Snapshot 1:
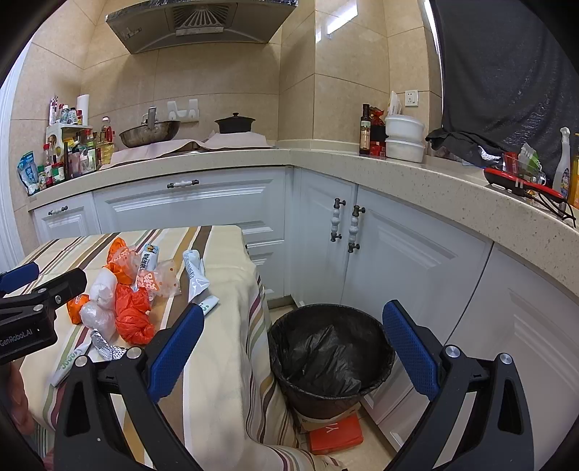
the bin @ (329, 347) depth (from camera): 500 mm
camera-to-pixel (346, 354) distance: 481 mm
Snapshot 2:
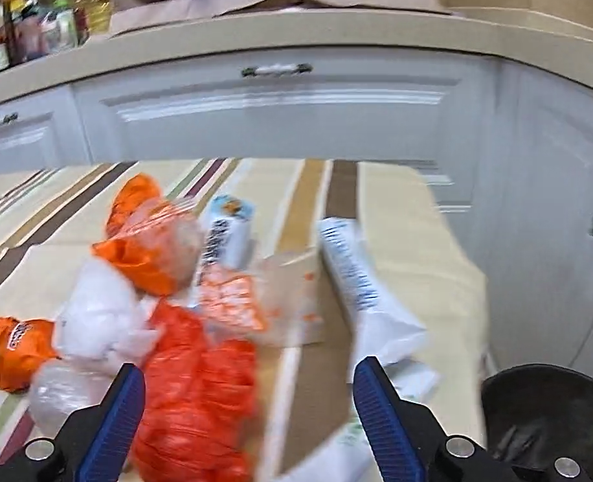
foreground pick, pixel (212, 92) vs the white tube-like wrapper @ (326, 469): the white tube-like wrapper @ (326, 469)
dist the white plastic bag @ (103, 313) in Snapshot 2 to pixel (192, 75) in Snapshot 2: 594 mm
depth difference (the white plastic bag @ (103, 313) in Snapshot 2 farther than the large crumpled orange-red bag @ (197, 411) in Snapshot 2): 21 mm
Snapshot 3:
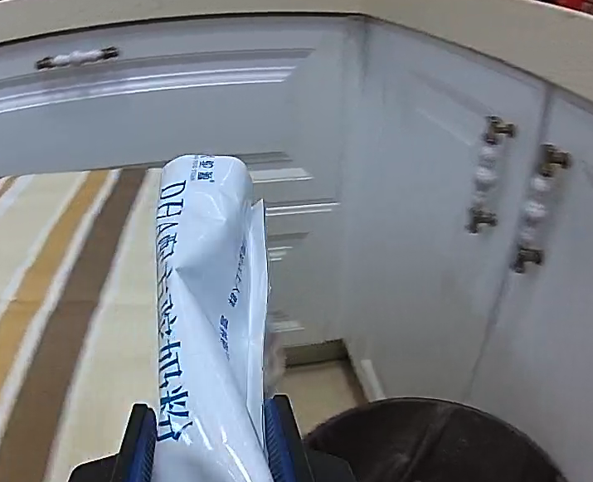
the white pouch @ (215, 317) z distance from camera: 114 mm
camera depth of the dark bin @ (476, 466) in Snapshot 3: 434 mm
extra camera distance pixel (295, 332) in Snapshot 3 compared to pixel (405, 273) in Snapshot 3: 289 mm
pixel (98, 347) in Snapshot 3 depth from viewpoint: 250 mm
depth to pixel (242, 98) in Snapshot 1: 1104 mm
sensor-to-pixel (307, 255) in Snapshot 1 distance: 830 mm
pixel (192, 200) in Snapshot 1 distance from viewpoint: 740 mm
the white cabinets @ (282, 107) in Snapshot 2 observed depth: 675 mm
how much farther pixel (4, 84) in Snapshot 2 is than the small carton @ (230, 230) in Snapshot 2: 345 mm
